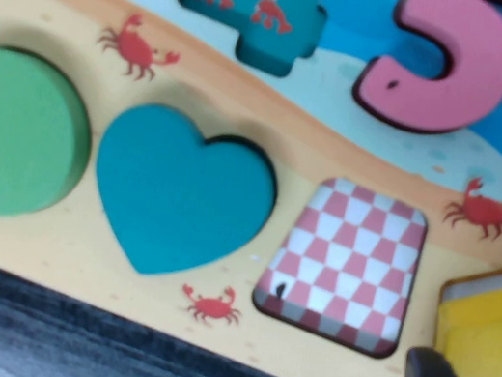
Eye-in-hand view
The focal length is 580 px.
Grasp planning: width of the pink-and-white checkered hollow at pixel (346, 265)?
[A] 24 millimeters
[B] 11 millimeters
A
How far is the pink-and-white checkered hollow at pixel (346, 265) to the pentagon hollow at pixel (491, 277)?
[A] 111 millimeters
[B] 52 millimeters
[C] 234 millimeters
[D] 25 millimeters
D
